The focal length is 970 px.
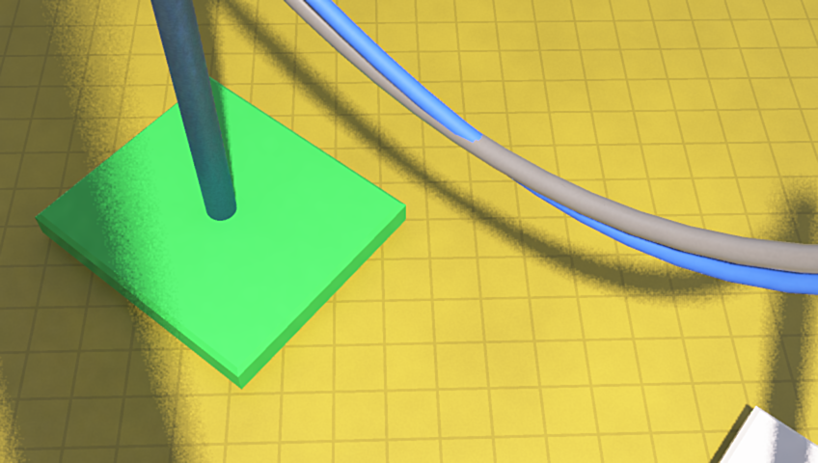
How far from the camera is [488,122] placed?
44.4 cm

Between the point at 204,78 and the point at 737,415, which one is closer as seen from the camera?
the point at 204,78

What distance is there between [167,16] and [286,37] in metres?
0.175

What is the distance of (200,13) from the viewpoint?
1.574ft

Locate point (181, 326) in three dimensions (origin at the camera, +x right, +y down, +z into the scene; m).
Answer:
(-0.086, 0.036, 0.366)

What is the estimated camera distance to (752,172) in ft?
1.416

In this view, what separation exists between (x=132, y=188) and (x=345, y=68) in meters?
0.119

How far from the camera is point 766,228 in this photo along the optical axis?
41.5 centimetres

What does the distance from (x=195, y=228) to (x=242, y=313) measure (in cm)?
4.5

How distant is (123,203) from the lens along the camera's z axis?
39.7 centimetres

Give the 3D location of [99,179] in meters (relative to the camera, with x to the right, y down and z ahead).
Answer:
(-0.128, -0.021, 0.403)

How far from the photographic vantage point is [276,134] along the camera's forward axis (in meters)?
0.418

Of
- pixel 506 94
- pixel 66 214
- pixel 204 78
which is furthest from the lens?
pixel 506 94

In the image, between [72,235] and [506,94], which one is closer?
[72,235]

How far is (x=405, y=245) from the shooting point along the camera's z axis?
406 mm

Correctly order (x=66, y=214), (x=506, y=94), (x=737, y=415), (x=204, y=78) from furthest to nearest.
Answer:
(x=506, y=94) → (x=66, y=214) → (x=737, y=415) → (x=204, y=78)

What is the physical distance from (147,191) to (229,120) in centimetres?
4.9

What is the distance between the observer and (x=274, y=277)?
1.241ft

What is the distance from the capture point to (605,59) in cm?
46.8

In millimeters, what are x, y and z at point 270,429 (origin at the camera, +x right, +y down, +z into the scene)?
(-51, 73, 359)

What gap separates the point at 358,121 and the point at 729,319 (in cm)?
18.3

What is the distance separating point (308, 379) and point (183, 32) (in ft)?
0.458
